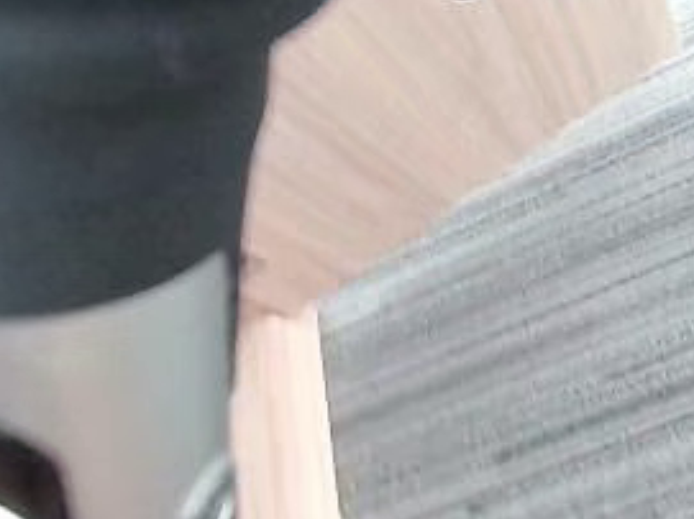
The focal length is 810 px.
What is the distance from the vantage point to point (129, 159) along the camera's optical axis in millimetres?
69

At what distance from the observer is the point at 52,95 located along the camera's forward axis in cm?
6.3

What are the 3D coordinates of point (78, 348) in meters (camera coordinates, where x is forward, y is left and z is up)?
(0.078, 0.024, -0.008)

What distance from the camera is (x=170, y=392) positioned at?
3.39 inches

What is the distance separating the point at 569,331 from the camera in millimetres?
602

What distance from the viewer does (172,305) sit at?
0.080 meters

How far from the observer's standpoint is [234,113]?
0.073 metres

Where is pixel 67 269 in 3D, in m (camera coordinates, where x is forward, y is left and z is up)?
(0.073, 0.024, -0.001)

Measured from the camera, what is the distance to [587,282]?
1.993 ft

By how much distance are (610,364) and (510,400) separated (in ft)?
0.261

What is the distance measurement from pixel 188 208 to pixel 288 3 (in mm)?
21

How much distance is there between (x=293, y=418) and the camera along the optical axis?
0.642 metres

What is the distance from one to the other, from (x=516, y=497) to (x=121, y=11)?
0.576 meters

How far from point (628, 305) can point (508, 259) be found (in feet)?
0.349

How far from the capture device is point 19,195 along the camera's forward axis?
0.068 m

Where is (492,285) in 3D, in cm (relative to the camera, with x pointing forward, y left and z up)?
(65.0, -11.8, -2.0)

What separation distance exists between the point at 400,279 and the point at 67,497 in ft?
2.026
